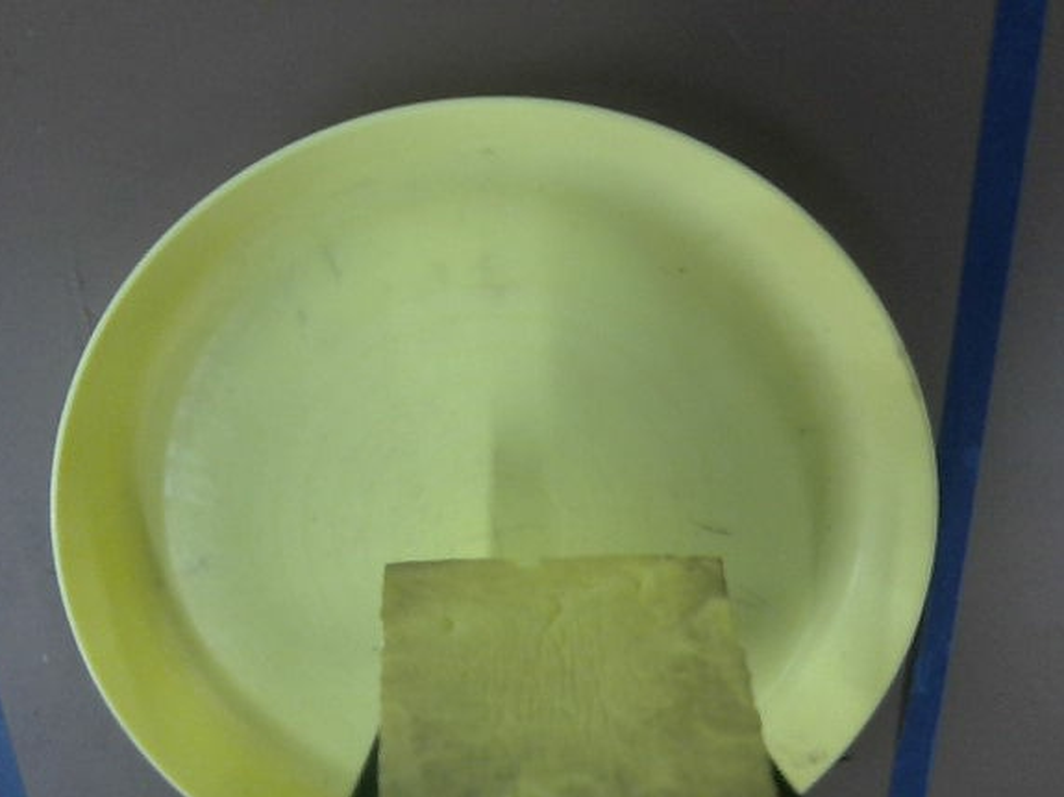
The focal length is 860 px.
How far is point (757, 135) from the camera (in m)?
0.171
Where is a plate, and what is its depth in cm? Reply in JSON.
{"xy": [269, 465], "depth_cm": 19.1}
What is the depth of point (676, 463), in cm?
19.0
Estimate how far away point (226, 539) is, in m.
0.196
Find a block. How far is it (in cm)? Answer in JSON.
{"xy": [572, 723], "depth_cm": 12.5}
